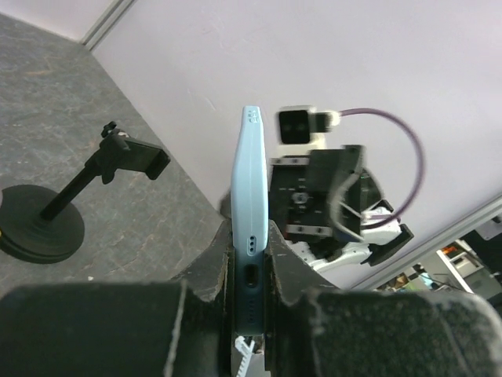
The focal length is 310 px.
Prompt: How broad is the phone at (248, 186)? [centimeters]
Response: Approx. 1.3 centimeters.

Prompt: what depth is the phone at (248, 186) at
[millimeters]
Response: Approx. 108 millimeters.

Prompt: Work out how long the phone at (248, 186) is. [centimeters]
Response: Approx. 9.1 centimeters.

